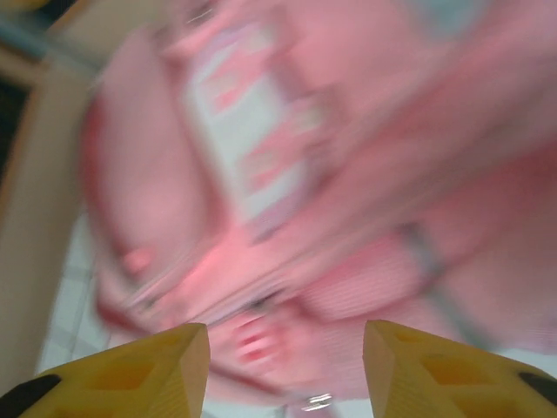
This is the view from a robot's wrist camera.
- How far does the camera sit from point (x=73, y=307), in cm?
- About 54.7 centimeters.
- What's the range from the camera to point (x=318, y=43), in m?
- Its depth is about 0.175 meters.
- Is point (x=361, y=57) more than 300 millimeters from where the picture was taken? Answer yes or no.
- no
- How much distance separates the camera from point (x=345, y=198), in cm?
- I'd estimate 15.5 centimeters.
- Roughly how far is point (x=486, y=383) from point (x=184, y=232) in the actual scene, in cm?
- Roughly 17.9 centimeters in a straight line.
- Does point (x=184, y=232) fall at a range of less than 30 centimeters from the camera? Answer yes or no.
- yes
